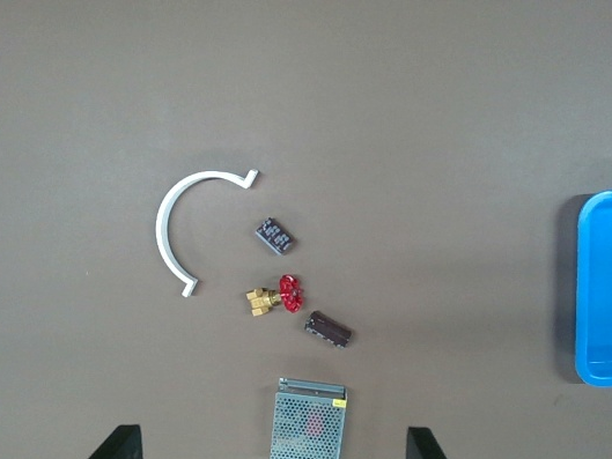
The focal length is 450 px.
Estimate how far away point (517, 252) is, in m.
0.613
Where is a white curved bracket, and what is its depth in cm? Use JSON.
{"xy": [163, 214], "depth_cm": 61.1}
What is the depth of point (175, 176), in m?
0.622
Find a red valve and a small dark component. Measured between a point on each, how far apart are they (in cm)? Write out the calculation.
Red valve: at (292, 297), depth ≈ 59.7 cm
Small dark component: at (323, 326), depth ≈ 62.3 cm
Gap in the image plane ≈ 5.9 cm
Depth gap = 62.3 − 59.7 = 2.6 cm
Straight-line distance = √(gap in the image plane² + depth gap²) = √(5.9² + 2.6²) = 6.4 cm
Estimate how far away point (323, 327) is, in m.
0.622
